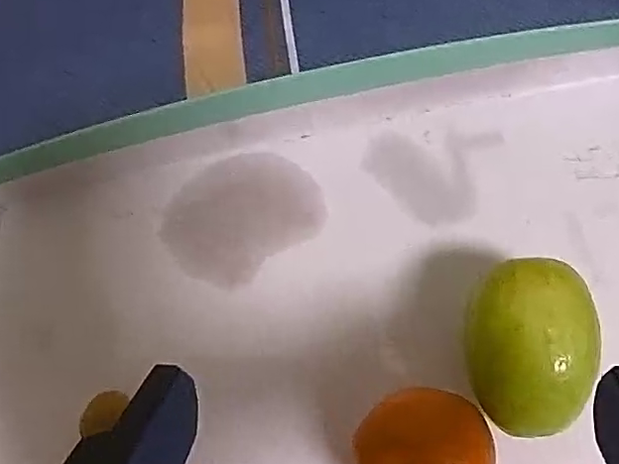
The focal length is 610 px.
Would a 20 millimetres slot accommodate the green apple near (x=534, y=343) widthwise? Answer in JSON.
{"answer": false}

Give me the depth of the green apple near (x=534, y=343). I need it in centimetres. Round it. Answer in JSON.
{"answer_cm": 15}

